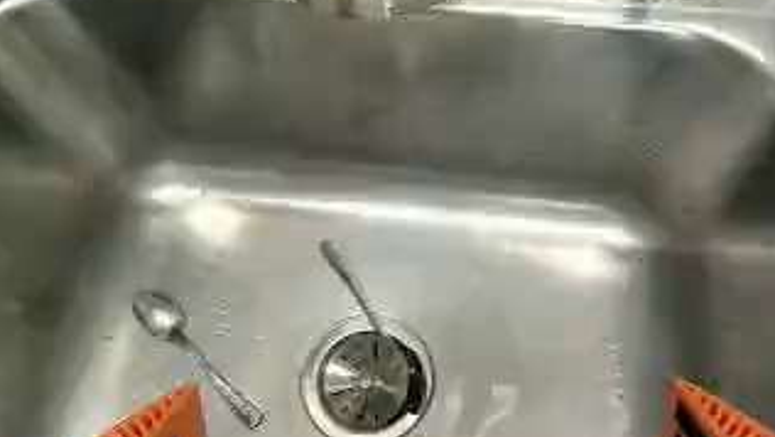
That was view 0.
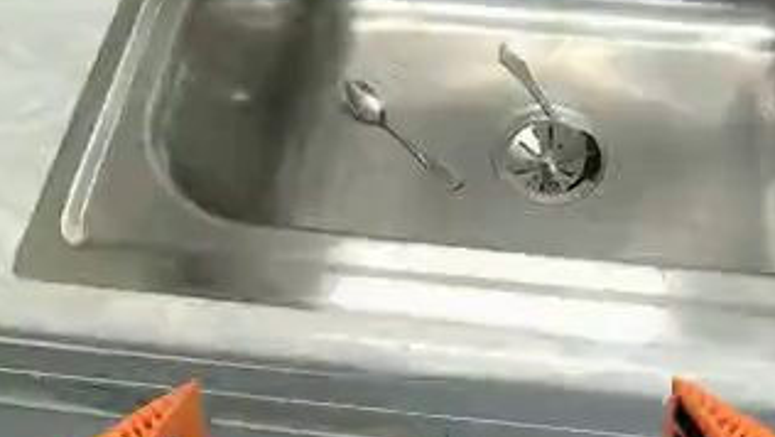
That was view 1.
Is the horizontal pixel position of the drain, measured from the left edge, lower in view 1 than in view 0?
no

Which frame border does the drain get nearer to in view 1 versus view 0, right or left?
right

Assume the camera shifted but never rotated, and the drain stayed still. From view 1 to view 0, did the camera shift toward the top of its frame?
yes

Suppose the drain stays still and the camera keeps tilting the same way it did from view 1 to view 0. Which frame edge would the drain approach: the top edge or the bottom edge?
the bottom edge

